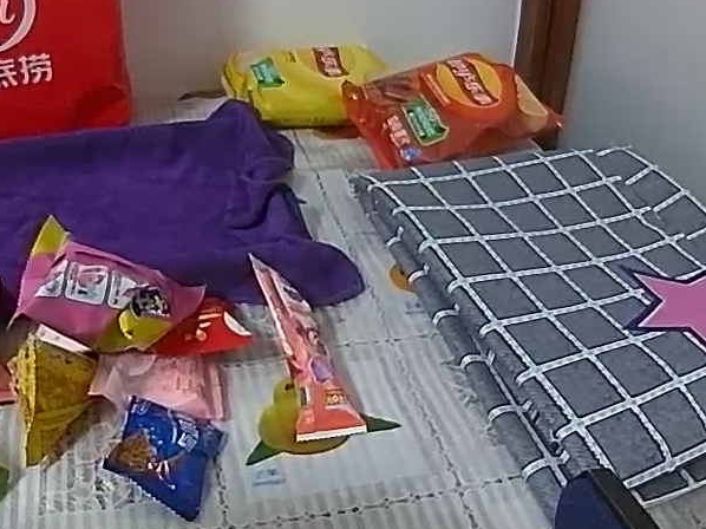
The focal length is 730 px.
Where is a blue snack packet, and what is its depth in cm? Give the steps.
Location: (164, 451)
Endpoints: (118, 440), (207, 475)
Apparent span = √((207 − 118)² + (475 − 440)²) = 96 px
Real span ≈ 4.9 cm
Distance = focal length × real span ÷ apparent span = 730 × 4.9 ÷ 96 = 37.3 cm
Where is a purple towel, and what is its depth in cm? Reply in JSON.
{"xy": [197, 196], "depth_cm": 59.1}
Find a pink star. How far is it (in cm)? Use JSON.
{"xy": [703, 302], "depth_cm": 42.4}
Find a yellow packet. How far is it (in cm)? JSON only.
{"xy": [295, 89], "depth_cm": 67.8}
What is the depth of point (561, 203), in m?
0.537
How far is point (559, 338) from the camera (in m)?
0.403
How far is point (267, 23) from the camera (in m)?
0.756
